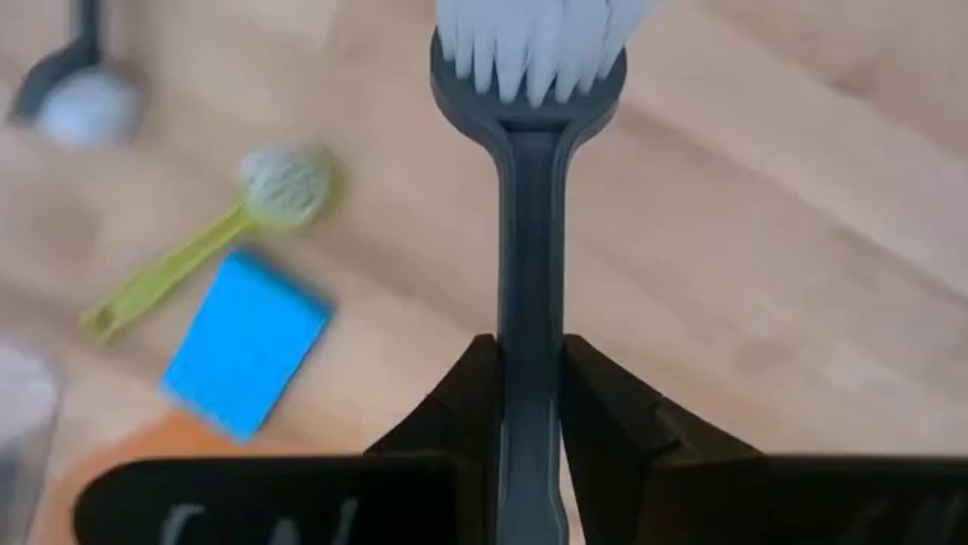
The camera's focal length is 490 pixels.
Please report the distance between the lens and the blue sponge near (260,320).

Approximately 26.6 centimetres.

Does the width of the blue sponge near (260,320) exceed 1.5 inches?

Yes.

